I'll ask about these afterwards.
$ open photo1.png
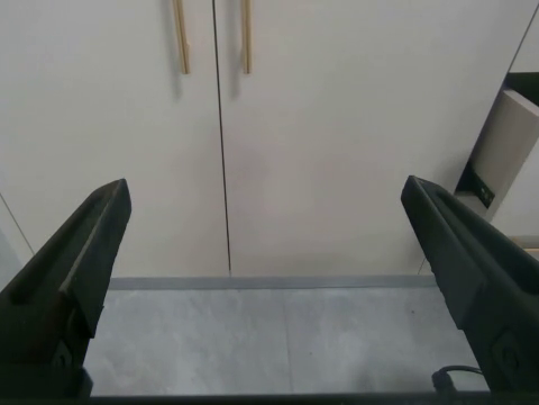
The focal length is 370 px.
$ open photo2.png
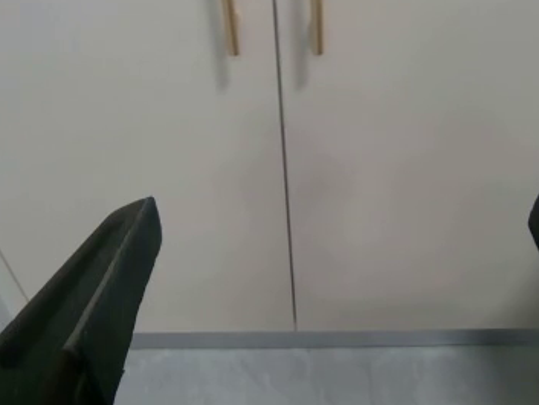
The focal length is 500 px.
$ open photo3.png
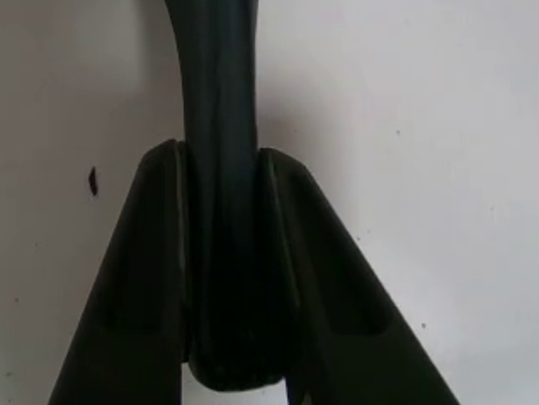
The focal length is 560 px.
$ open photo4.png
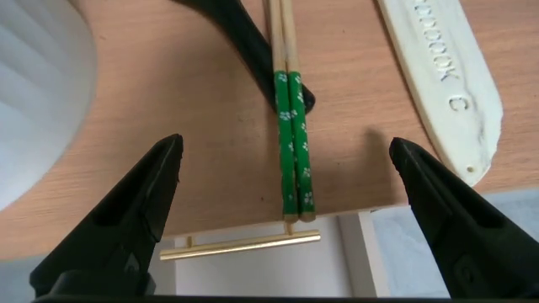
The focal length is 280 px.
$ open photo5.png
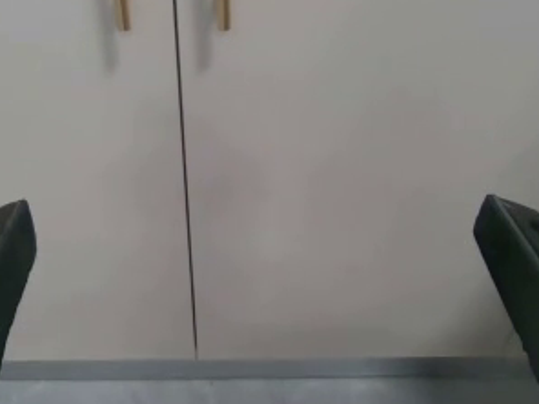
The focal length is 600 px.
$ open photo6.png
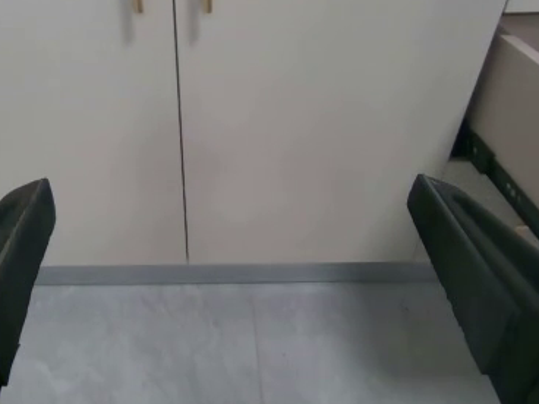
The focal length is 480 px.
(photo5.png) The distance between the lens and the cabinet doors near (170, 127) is 0.573 metres.
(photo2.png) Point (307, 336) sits 0.887 metres from the camera.
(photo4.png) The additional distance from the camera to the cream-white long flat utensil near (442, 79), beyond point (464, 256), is 0.076 metres.
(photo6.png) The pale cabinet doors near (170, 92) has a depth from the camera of 0.651 metres.
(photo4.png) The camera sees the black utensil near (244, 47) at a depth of 0.166 metres.
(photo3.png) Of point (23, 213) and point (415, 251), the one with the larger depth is point (415, 251).
